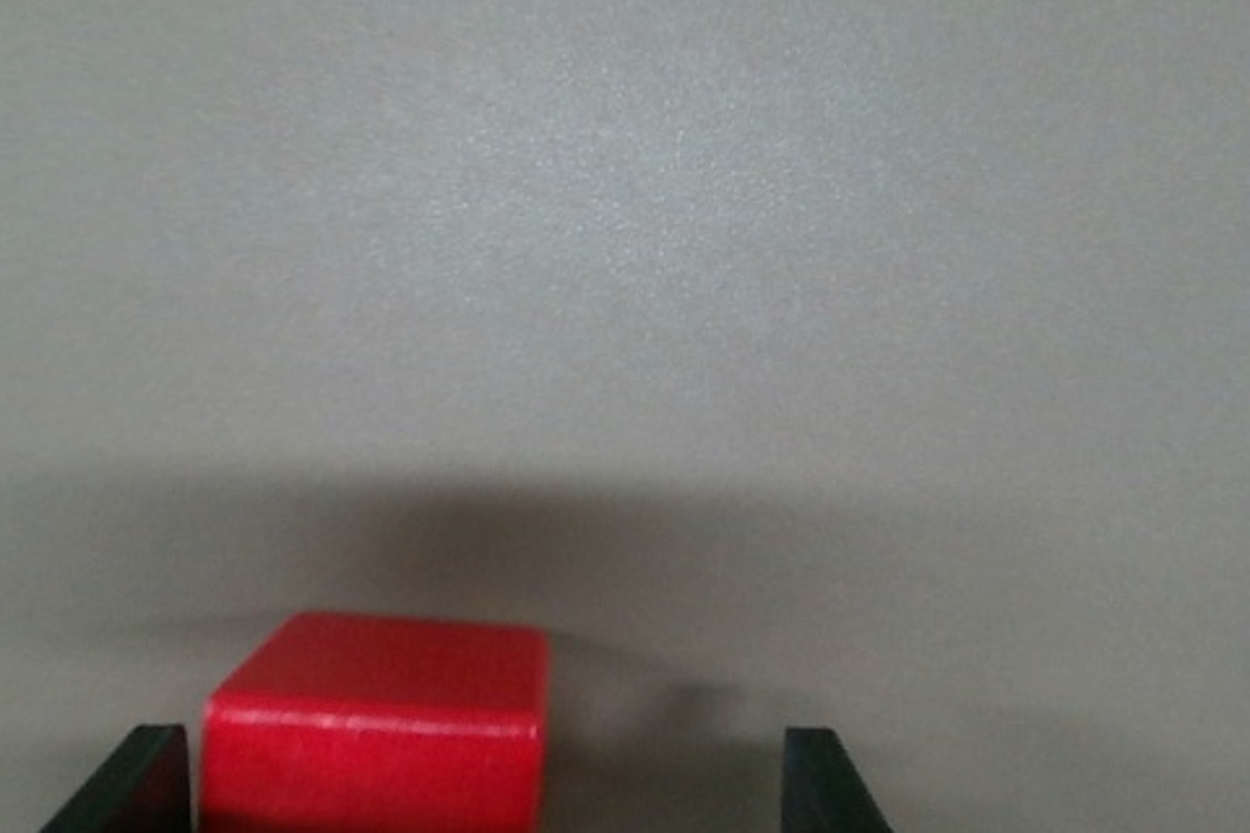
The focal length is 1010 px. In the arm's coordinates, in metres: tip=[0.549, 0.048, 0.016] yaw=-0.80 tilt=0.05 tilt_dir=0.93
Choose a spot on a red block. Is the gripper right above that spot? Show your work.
Red block: at (373, 748)
Spot straight below the gripper: (488, 751)
Error right in the picture ~ -0.014 m
Error up in the picture ~ 0.010 m
Picture right, in the arm's axes = (cos(yaw), sin(yaw)) = (cos(-0.80), sin(-0.80)) = (0.697, -0.717)
Picture up, in the arm's axes = (-sin(yaw), cos(yaw)) = (0.717, 0.697)
Move = error right * picture right + error up * picture up = -0.014 * (0.697, -0.717) + 0.010 * (0.717, 0.697) = (-0.003, 0.017) m
New position = tip + move = (0.549, 0.048) + (-0.003, 0.017) = (0.546, 0.065) m
Length of the move = sqrt((-0.003)**2 + 0.017**2) = 0.017 m
Lined up (within 0.02 m)? 0.017 < 0.02, so yes
